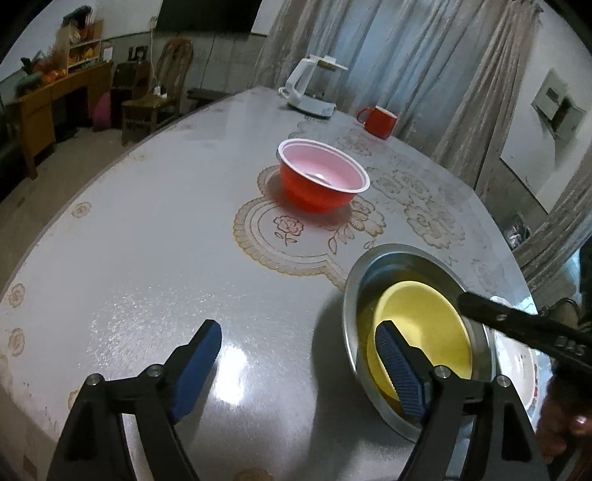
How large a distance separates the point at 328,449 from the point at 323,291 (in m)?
0.135

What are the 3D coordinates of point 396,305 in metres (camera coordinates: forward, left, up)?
(0.185, -0.087, -0.055)

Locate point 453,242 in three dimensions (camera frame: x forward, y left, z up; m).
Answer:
(0.369, -0.292, 0.002)

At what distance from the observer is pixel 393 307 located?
184 mm

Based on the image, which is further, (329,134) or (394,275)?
(329,134)

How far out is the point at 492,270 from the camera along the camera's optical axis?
1.220 ft

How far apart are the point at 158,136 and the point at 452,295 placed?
1.485 ft

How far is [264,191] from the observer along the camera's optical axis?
0.913 feet

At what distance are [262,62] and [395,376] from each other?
2.007 meters

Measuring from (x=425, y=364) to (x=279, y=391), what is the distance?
0.345 feet

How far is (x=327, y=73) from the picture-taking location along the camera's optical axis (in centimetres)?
143.8

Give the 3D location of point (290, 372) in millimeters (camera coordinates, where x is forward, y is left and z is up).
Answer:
(148, 4, -93)

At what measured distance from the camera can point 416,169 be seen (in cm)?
57.8

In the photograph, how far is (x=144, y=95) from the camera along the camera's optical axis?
152.0 cm

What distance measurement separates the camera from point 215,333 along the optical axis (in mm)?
107

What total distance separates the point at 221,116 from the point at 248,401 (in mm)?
476

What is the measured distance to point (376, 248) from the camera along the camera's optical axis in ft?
0.610

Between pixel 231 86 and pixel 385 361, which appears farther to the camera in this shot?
pixel 231 86

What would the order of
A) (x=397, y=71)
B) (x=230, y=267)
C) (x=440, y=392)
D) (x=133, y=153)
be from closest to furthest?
(x=440, y=392), (x=230, y=267), (x=133, y=153), (x=397, y=71)

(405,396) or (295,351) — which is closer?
(405,396)

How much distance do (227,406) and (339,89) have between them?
191.2 centimetres

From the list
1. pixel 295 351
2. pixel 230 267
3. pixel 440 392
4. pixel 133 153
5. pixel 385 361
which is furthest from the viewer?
pixel 133 153

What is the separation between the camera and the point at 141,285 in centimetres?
15.4
